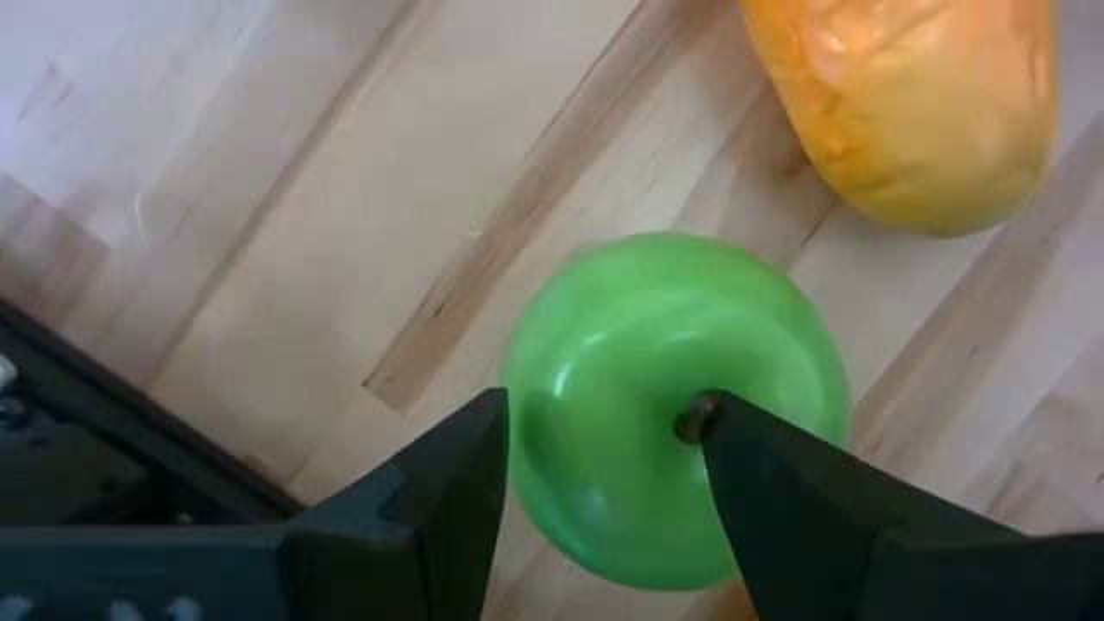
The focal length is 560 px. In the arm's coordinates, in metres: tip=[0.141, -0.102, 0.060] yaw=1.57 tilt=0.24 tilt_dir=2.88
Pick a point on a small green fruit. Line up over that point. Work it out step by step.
Small green fruit: pixel (671, 406)
Where the gripper would land: (608, 413)
Gap right in the image ≈ 0.011 m
Gap up in the image ≈ 0.003 m
Image right, in the arm's axes = (cos(yaw), sin(yaw)) = (cos(1.57), sin(1.57)) = (0.001, 1.000)
Image up, in the arm's axes = (-sin(yaw), cos(yaw)) = (-1.000, 0.001)
Move = gap right · image right + gap up · image up = 0.011 · (0.001, 1.000) + 0.003 · (-1.000, 0.001) = (-0.003, 0.011) m
New position = tip + move = (0.141, -0.102) + (-0.003, 0.011) = (0.138, -0.091) m
Length of the move = √((-0.003)² + 0.011²) = 0.011 m
Lined up already (within 0.02 m)? 0.011 < 0.02, so yes
